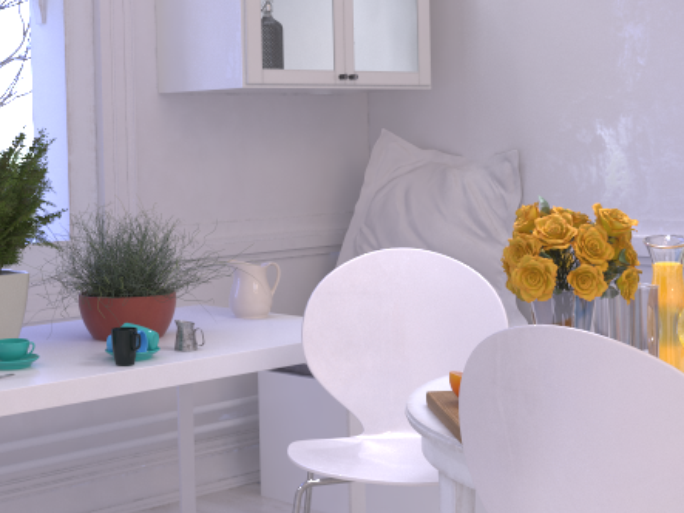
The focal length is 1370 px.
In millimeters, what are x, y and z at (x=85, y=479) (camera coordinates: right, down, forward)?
(-746, 650, 3981)

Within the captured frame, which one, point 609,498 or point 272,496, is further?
point 272,496

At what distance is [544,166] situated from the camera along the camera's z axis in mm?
4329

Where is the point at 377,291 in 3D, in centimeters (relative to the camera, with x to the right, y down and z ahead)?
(8, 7, 303)

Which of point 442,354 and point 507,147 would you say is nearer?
point 442,354

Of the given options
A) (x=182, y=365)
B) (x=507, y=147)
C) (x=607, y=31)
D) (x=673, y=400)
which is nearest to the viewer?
(x=673, y=400)

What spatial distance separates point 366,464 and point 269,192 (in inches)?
71.8

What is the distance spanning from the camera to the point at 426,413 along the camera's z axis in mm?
2322

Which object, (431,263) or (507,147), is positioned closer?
(431,263)

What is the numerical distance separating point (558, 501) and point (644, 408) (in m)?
0.18

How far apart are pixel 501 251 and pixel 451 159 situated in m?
0.37

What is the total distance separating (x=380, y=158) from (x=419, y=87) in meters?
0.30

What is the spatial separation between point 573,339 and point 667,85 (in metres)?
2.40

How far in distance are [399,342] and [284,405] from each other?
3.81 ft

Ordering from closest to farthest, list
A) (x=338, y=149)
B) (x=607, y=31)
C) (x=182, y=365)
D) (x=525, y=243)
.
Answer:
(x=525, y=243) → (x=182, y=365) → (x=607, y=31) → (x=338, y=149)

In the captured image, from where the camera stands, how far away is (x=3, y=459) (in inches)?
149

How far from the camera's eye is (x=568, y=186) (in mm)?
4272

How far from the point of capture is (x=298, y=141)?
180 inches

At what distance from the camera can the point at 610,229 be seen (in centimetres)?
235

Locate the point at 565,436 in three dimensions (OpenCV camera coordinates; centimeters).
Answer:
(28, 23, 181)

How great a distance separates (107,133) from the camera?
157 inches

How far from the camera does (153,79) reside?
13.5ft

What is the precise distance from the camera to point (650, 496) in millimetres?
1765
